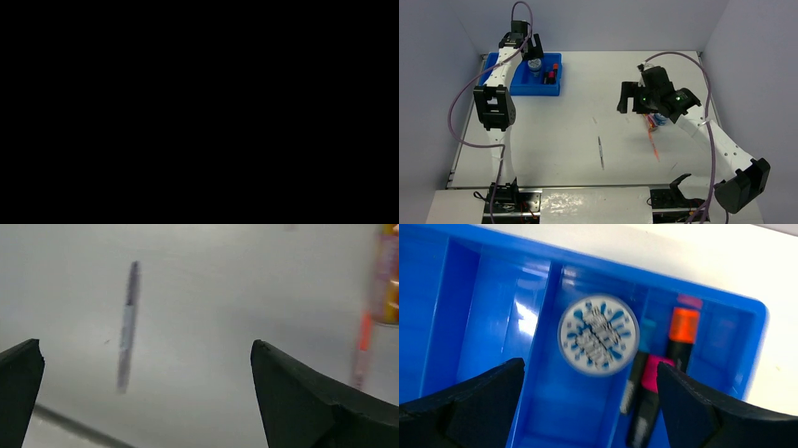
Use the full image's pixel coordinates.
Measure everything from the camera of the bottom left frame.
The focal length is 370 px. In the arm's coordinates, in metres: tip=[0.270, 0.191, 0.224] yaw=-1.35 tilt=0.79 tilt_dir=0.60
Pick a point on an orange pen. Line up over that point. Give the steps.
Orange pen: pixel (363, 352)
Where the gripper would land: (234, 292)
Error right in the picture ~ 0.111 m
Error up in the picture ~ -0.048 m
Picture right, in the arm's axes = (cos(yaw), sin(yaw)) = (cos(-1.35), sin(-1.35)) = (0.219, -0.976)
Picture up, in the arm's axes = (-sin(yaw), cos(yaw)) = (0.976, 0.219)
Move = error right * picture right + error up * picture up = 0.111 * (0.219, -0.976) + (-0.048) * (0.976, 0.219) = (-0.023, -0.119) m
Goal = tip + move = (0.270, 0.191) + (-0.023, -0.119) = (0.247, 0.072) m
Distance to move = sqrt((-0.023)**2 + (-0.119)**2) = 0.121 m
Lined up before the move (within 0.02 m)? 0.121 >= 0.02, so no
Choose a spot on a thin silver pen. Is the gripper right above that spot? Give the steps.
Thin silver pen: pixel (127, 325)
Where the gripper would land: (234, 292)
Error right in the picture ~ -0.109 m
Error up in the picture ~ -0.040 m
Picture right, in the arm's axes = (cos(yaw), sin(yaw)) = (cos(-1.35), sin(-1.35)) = (0.219, -0.976)
Picture up, in the arm's axes = (-sin(yaw), cos(yaw)) = (0.976, 0.219)
Move = error right * picture right + error up * picture up = -0.109 * (0.219, -0.976) + (-0.040) * (0.976, 0.219) = (-0.063, 0.098) m
Goal = tip + move = (0.270, 0.191) + (-0.063, 0.098) = (0.207, 0.289) m
Distance to move = sqrt((-0.063)**2 + 0.098**2) = 0.117 m
Lined up (within 0.02 m)? 0.117 >= 0.02, so no
